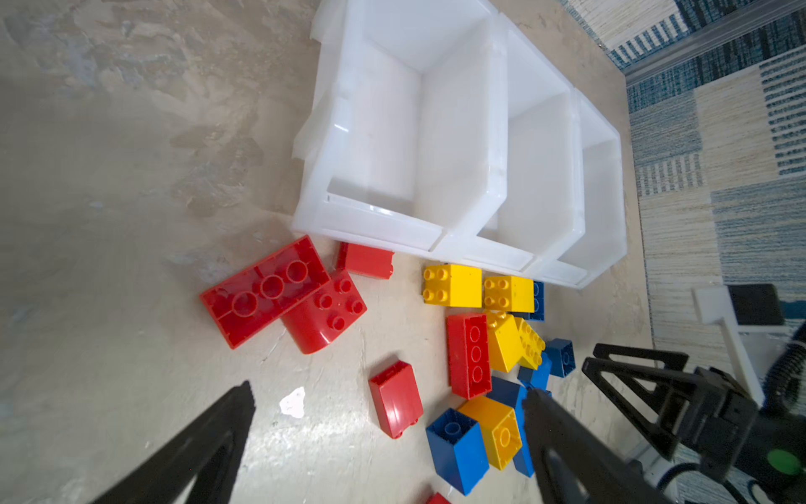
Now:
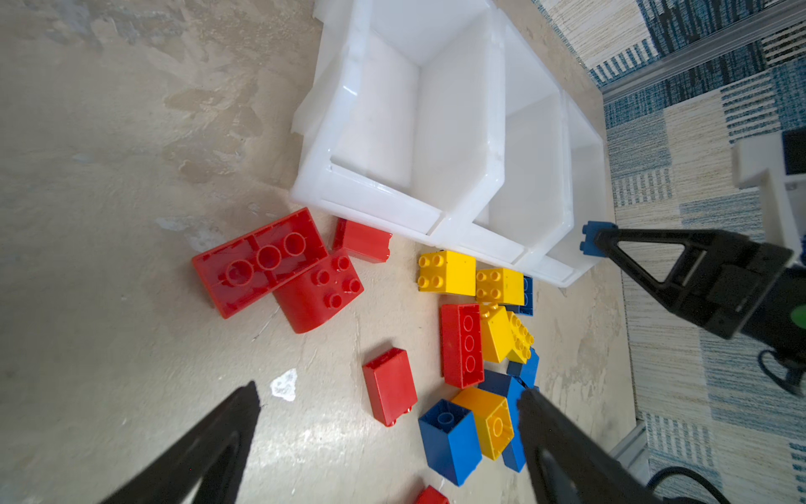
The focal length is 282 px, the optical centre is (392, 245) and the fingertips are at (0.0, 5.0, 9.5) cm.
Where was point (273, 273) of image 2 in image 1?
[278, 300]
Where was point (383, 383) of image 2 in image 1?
[389, 396]
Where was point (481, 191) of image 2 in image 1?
[483, 207]
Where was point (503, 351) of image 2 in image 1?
[511, 360]
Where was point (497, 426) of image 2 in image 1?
[504, 437]
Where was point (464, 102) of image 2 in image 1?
[466, 114]
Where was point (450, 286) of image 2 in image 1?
[454, 300]
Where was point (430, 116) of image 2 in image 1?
[432, 127]
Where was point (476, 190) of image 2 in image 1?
[477, 206]
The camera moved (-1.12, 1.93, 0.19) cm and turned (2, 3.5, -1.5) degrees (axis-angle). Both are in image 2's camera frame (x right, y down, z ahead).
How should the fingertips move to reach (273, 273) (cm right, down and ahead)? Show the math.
Same point in image 1: (278, 300)
Lens distortion: small
Corrected for the turn = (278, 300) rotated by (-2, -3.5, 1.5) degrees = (255, 309)
Parallax in y = 309 - 273 = 36 px
Pixels from centre = 309 - 245 = 64 px
Depth = (focal length * move down - pixels from centre * move ahead) / parallax = (282 * 1.93 - 64 * 0.19) / 36 = (544.26 - 12.16) / 36 = 532.1 / 36 = 14.8 cm
Right of the camera: about -6.2 cm
Down from the camera: about 1.3 cm
From the fingertips = (right, down, depth) - fingertips = (-6.2, 1.3, 14.8) - (0.0, 5.0, 9.5) = (-6.2, -3.7, 5.3) cm
Between the fingers? no
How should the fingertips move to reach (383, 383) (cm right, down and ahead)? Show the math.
Same point in image 1: (389, 396)
Lens distortion: small
Corrected for the turn = (389, 396) rotated by (-2, -3.5, 1.5) degrees = (367, 409)
Parallax in y = 409 - 383 = 26 px
Pixels from centre = 409 - 245 = 164 px
Depth = (focal length * move down - pixels from centre * move ahead) / parallax = (282 * 1.93 - 164 * 0.19) / 26 = (544.26 - 31.16) / 26 = 513.1 / 26 = 19.7 cm
Right of the camera: about -0.6 cm
Down from the camera: about 9.0 cm
From the fingertips = (right, down, depth) - fingertips = (-0.6, 9.0, 19.7) - (0.0, 5.0, 9.5) = (-0.6, 4.0, 10.2) cm
Between the fingers? no
